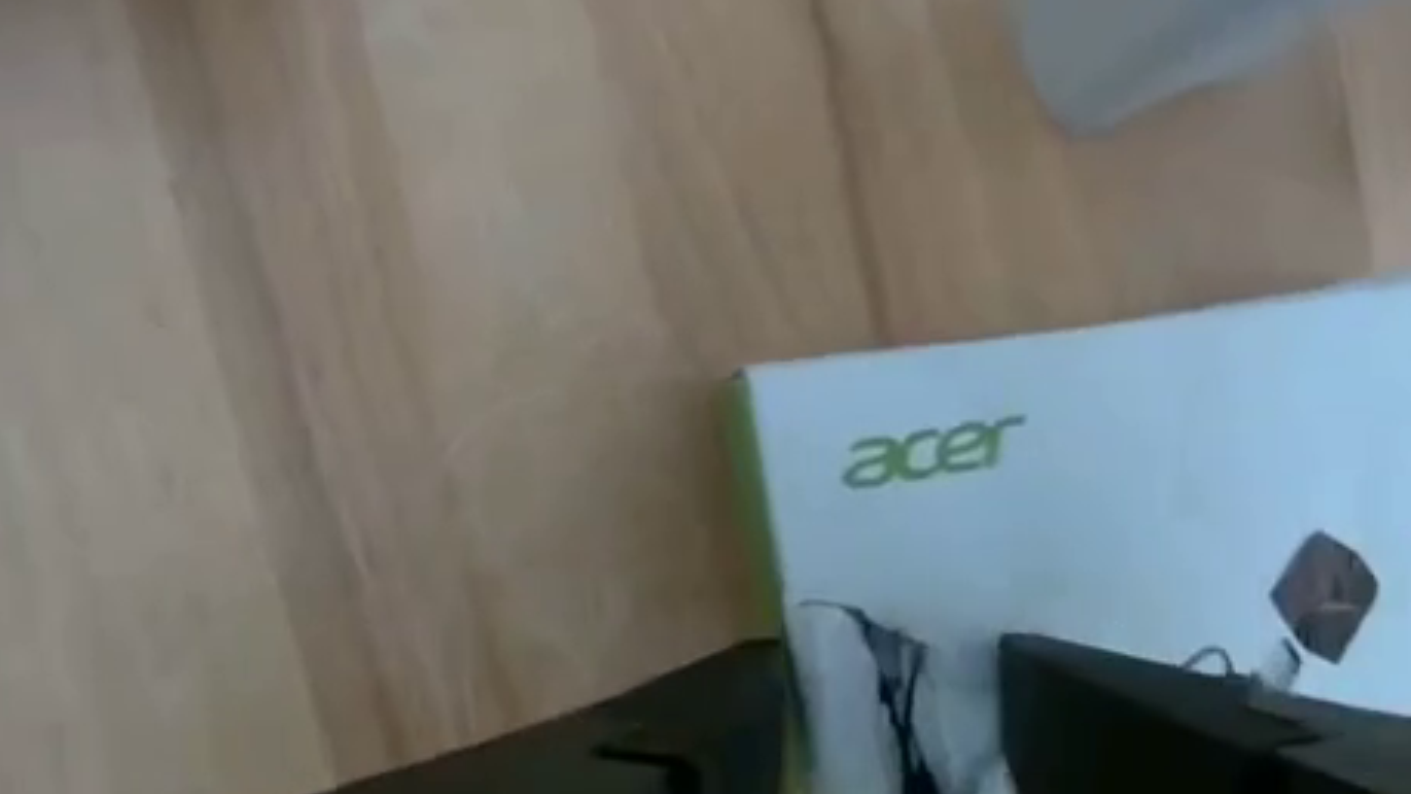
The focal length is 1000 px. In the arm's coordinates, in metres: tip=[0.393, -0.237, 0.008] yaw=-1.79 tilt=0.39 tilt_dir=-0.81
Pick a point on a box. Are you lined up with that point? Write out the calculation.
Box: pixel (893, 718)
Where the gripper would land: (881, 674)
Error right in the picture ≈ -0.004 m
Error up in the picture ≈ -0.001 m
Picture right, in the arm's axes = (cos(yaw), sin(yaw)) = (cos(-1.79), sin(-1.79)) = (-0.217, -0.976)
Picture up, in the arm's axes = (-sin(yaw), cos(yaw)) = (0.976, -0.217)
Move = error right × picture right + error up × picture up = -0.004 × (-0.217, -0.976) + (-0.001) × (0.976, -0.217) = (0.000, 0.004) m
Goal = tip + move = (0.393, -0.237) + (0.000, 0.004) = (0.393, -0.233) m
Distance to move = √(0.000² + 0.004²) = 0.004 m
Lined up (within 0.02 m)? 0.004 < 0.02, so yes
